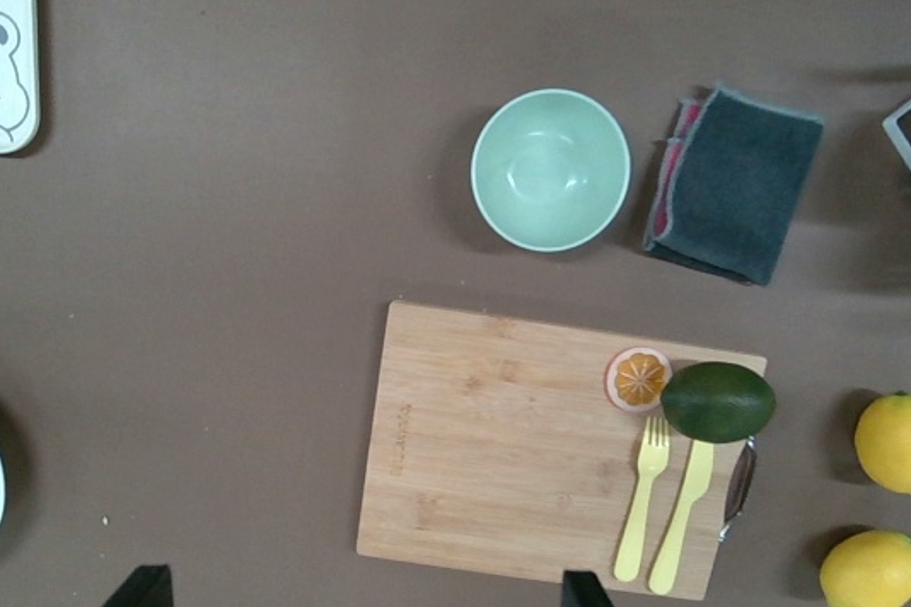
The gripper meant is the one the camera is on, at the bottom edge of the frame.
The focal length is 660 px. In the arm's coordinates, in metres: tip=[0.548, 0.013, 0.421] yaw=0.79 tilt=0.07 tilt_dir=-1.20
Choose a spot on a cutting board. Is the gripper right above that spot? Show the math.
Cutting board: at (502, 452)
Where the gripper would land: (412, 331)
Gap right in the image ≈ 0.077 m
Gap up in the image ≈ -0.109 m
Image right, in the arm's axes = (cos(yaw), sin(yaw)) = (cos(0.79), sin(0.79)) = (0.704, 0.710)
Image up, in the arm's axes = (-sin(yaw), cos(yaw)) = (-0.710, 0.704)
Move = gap right × image right + gap up × image up = 0.077 × (0.704, 0.710) + (-0.109) × (-0.710, 0.704) = (0.132, -0.022) m
New position = tip + move = (0.548, 0.013) + (0.132, -0.022) = (0.680, -0.009) m
Length of the move = √(0.132² + (-0.022)²) = 0.134 m
Lined up (within 0.02 m)? 0.134 ≥ 0.02, so no
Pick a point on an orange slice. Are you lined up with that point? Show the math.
Orange slice: at (638, 375)
Where the gripper would land: (412, 331)
Gap right in the image ≈ 0.193 m
Gap up in the image ≈ -0.040 m
Image right, in the arm's axes = (cos(yaw), sin(yaw)) = (cos(0.79), sin(0.79)) = (0.704, 0.710)
Image up, in the arm's axes = (-sin(yaw), cos(yaw)) = (-0.710, 0.704)
Move = gap right × image right + gap up × image up = 0.193 × (0.704, 0.710) + (-0.040) × (-0.710, 0.704) = (0.164, 0.109) m
New position = tip + move = (0.548, 0.013) + (0.164, 0.109) = (0.712, 0.122) m
Length of the move = √(0.164² + 0.109²) = 0.197 m
Lined up (within 0.02 m)? 0.197 ≥ 0.02, so no
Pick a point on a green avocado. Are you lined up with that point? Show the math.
Green avocado: at (713, 401)
Where the gripper would land: (412, 331)
Gap right in the image ≈ 0.235 m
Gap up in the image ≈ -0.048 m
Image right, in the arm's axes = (cos(yaw), sin(yaw)) = (cos(0.79), sin(0.79)) = (0.704, 0.710)
Image up, in the arm's axes = (-sin(yaw), cos(yaw)) = (-0.710, 0.704)
Move = gap right × image right + gap up × image up = 0.235 × (0.704, 0.710) + (-0.048) × (-0.710, 0.704) = (0.200, 0.133) m
New position = tip + move = (0.548, 0.013) + (0.200, 0.133) = (0.748, 0.146) m
Length of the move = √(0.200² + 0.133²) = 0.240 m
Lined up (within 0.02 m)? 0.240 ≥ 0.02, so no
